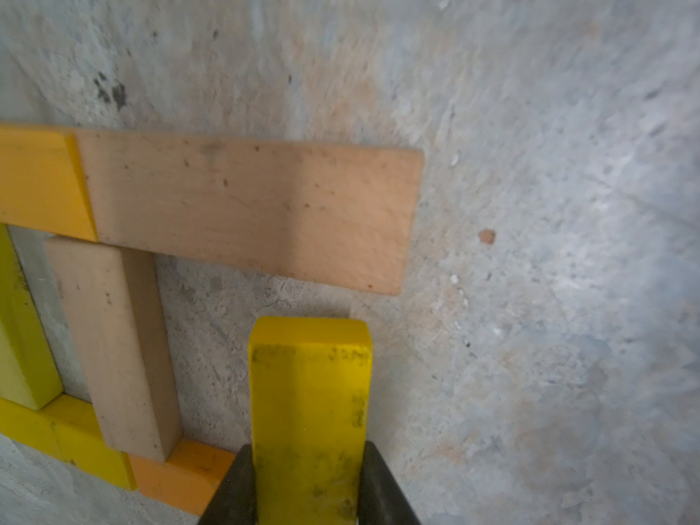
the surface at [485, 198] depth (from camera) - 8 cm
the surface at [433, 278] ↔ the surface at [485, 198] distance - 2 cm
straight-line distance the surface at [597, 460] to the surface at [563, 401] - 2 cm
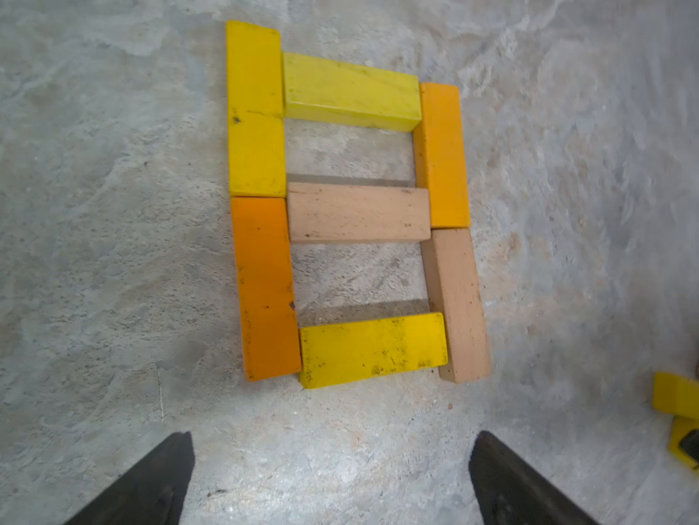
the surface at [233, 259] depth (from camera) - 15 cm
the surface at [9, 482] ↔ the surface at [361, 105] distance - 24 cm
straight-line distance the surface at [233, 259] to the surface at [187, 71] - 10 cm
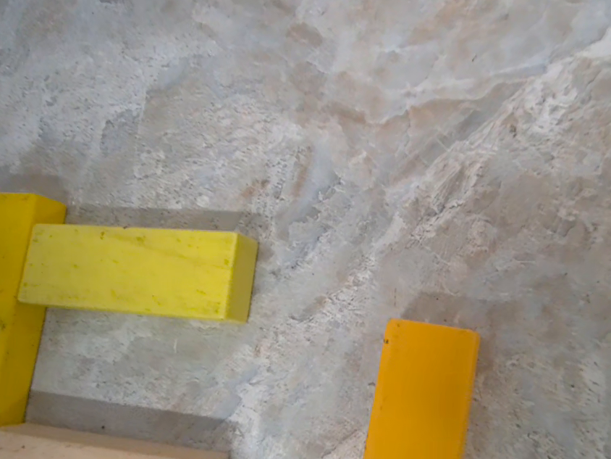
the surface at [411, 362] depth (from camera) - 15 cm
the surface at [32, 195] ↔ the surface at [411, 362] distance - 17 cm
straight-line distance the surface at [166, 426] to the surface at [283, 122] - 12 cm
